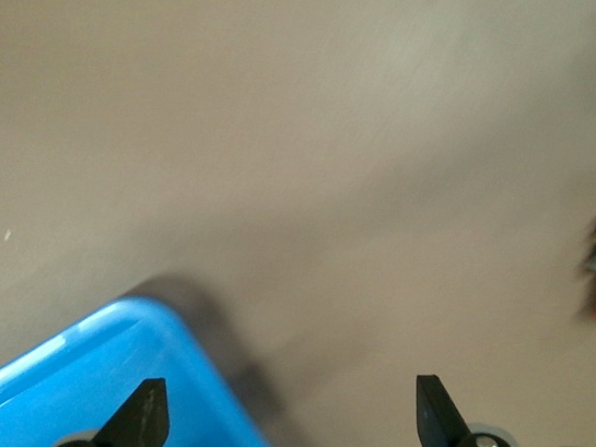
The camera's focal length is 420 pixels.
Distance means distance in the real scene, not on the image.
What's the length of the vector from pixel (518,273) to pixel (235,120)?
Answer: The segment joining pixel (518,273) and pixel (235,120) has a length of 22.8 centimetres.
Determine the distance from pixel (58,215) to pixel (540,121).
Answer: The vector from pixel (58,215) to pixel (540,121) has a length of 33.7 centimetres.
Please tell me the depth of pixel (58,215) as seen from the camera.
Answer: Pixel (58,215) lies at roughly 29.4 centimetres from the camera.
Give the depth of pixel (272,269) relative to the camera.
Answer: Measured from the camera, pixel (272,269) is 29.9 centimetres away.
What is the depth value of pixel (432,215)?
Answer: The depth of pixel (432,215) is 29.3 centimetres.
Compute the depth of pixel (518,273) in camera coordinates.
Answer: Pixel (518,273) has a depth from the camera of 29.8 centimetres.
